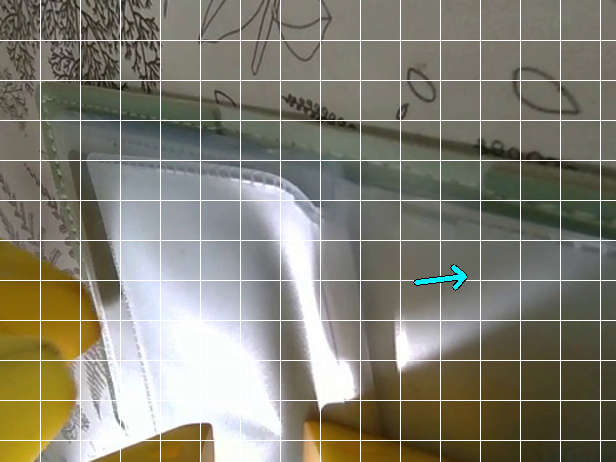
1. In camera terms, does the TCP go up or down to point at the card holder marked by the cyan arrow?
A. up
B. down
A.
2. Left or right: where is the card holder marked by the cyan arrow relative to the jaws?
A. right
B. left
A.
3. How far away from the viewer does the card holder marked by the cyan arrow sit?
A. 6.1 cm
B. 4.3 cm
A.
